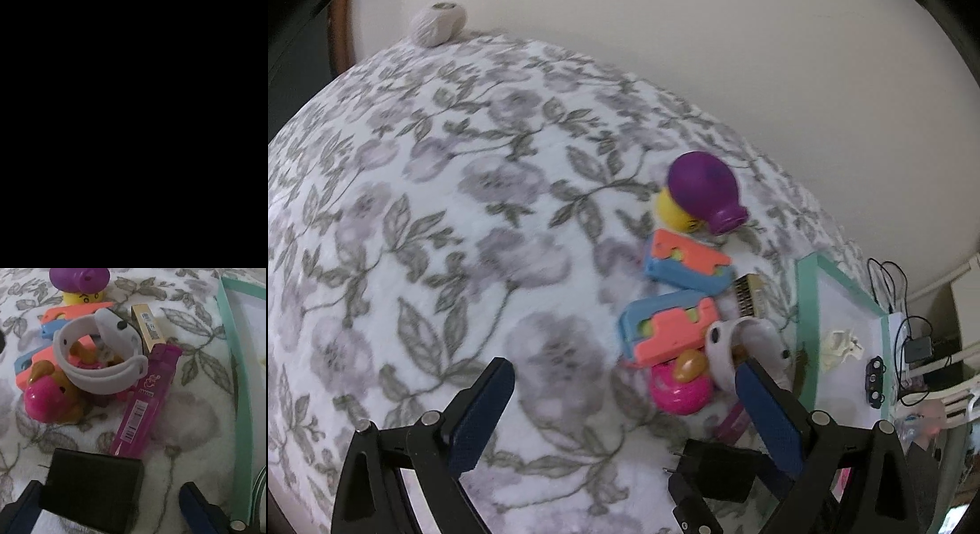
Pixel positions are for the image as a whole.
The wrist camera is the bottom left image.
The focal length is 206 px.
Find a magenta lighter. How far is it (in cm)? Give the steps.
Location: (145, 399)
Edges: (132, 395), (161, 407)
Size in pixels = √((161 − 132)² + (407 − 395)²) = 31 px
Actual size ≈ 1.9 cm
Distance from the camera = focal length × actual size / size in pixels = 206 × 1.9 / 31 = 12.6 cm
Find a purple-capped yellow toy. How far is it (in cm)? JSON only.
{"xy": [80, 275], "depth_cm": 15.0}
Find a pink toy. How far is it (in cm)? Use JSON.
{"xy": [46, 403], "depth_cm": 12.4}
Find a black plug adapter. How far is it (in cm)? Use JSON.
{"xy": [92, 492], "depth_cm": 10.2}
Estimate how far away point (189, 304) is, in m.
0.18
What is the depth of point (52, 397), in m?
0.12
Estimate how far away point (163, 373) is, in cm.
12.1
